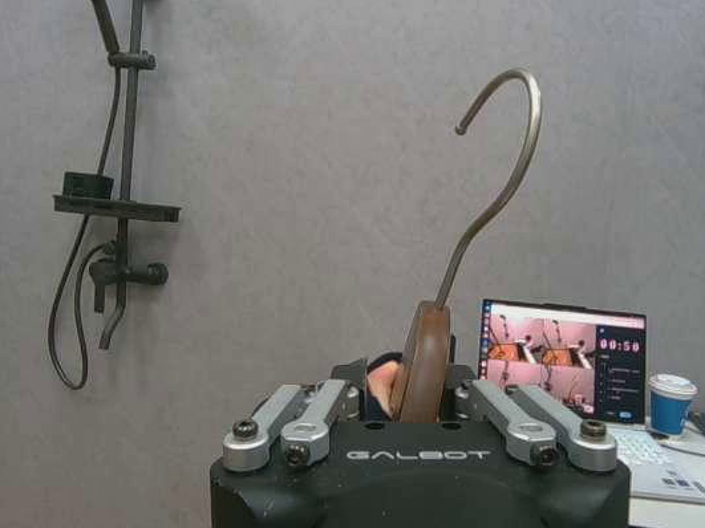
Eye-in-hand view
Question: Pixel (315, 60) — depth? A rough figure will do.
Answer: It's about 4 feet away.

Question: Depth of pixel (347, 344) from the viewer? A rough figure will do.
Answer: That's 4 feet.

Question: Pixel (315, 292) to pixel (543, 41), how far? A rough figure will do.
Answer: My estimate is 3 feet.

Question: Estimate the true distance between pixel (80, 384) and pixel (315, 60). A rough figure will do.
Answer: I get 3 feet.

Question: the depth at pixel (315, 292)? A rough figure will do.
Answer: Close to 4 feet.

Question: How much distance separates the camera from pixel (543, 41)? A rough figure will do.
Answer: Depth: 4 feet.

